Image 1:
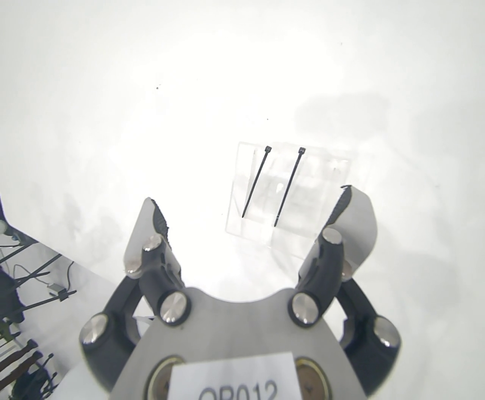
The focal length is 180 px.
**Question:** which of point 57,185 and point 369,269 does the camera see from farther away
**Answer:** point 57,185

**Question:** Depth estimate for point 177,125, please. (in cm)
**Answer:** 21.8

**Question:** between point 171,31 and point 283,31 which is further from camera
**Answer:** point 171,31

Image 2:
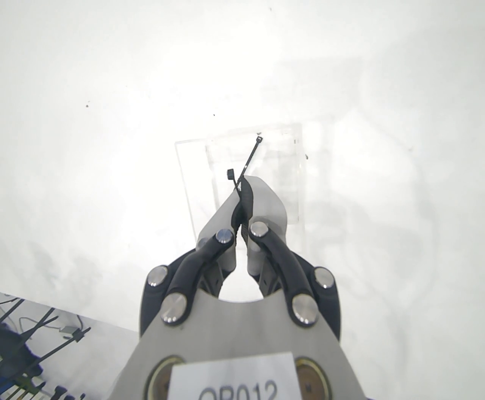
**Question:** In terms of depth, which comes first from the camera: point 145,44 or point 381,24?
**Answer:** point 381,24

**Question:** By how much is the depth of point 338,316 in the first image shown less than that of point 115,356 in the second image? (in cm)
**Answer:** 180.4

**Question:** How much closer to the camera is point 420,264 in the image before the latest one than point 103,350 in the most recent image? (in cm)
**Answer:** 188.2

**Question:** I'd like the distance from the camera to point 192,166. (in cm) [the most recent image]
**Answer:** 17.5

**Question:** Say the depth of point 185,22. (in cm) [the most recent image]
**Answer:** 13.7

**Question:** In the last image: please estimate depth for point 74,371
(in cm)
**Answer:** 252.3

